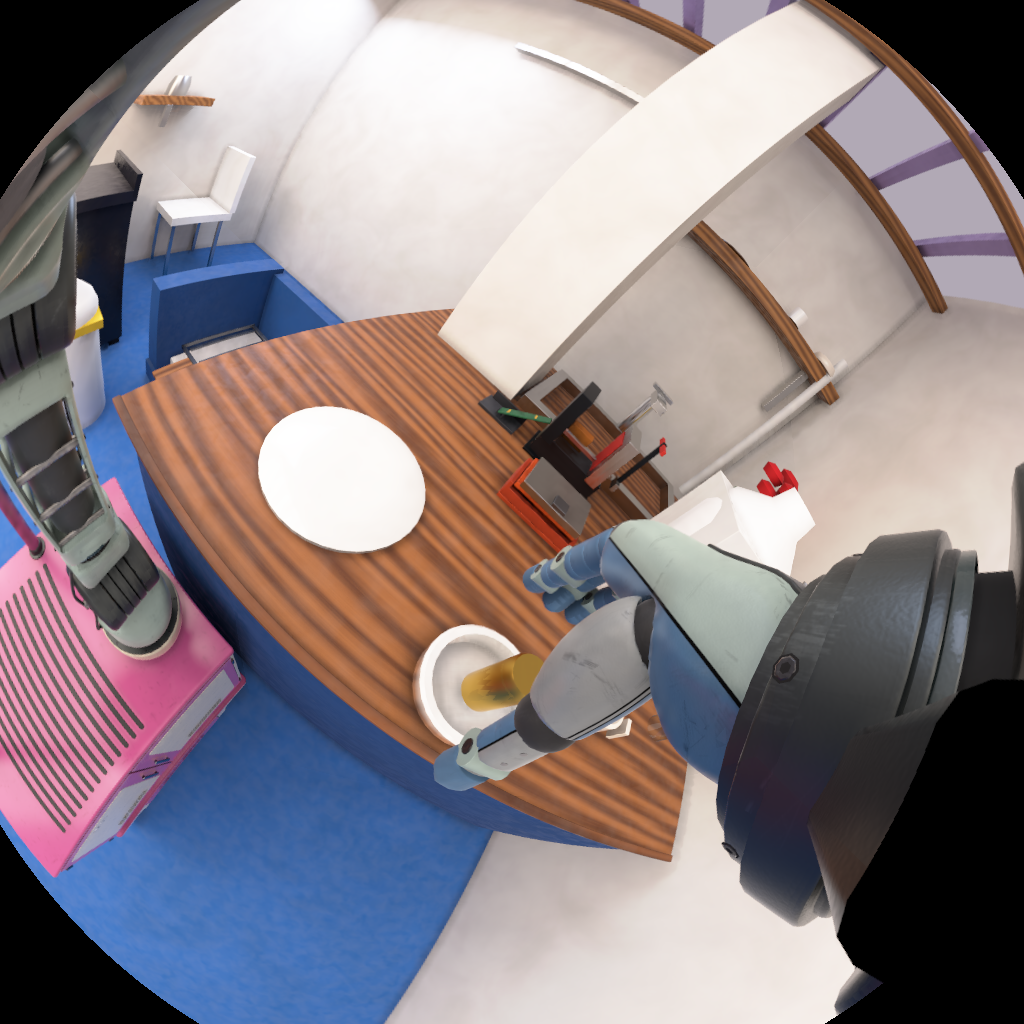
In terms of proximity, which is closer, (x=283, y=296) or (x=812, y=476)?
(x=812, y=476)

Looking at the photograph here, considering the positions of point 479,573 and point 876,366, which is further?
point 876,366

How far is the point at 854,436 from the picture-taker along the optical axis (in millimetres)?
1049

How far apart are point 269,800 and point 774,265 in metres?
3.129

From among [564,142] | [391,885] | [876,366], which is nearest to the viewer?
[391,885]

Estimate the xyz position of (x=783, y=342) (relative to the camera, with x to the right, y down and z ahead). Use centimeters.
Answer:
(143.6, -89.6, 138.5)

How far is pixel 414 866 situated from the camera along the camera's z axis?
835 millimetres

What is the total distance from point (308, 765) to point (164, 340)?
74.53 inches

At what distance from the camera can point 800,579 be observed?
0.942 meters

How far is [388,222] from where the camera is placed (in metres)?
1.774

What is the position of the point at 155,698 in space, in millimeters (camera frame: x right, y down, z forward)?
(-650, 340, 362)

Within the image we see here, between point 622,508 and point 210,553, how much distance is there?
3.971ft

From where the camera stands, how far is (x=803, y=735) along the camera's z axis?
0.024 meters

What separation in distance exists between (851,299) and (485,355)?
2017mm

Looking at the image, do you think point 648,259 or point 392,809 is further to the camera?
point 392,809

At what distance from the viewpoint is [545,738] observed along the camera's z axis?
0.078 metres

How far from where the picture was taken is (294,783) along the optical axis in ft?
2.663

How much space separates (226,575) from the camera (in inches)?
15.58

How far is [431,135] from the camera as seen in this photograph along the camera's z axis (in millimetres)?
1345

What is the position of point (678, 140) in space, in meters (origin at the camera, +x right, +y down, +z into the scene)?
(0.470, -1.048, 0.548)

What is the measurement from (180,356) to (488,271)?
5.079 feet

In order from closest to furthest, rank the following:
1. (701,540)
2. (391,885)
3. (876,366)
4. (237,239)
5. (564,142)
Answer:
(701,540) → (391,885) → (876,366) → (564,142) → (237,239)

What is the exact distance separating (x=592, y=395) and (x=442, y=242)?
171.2 centimetres
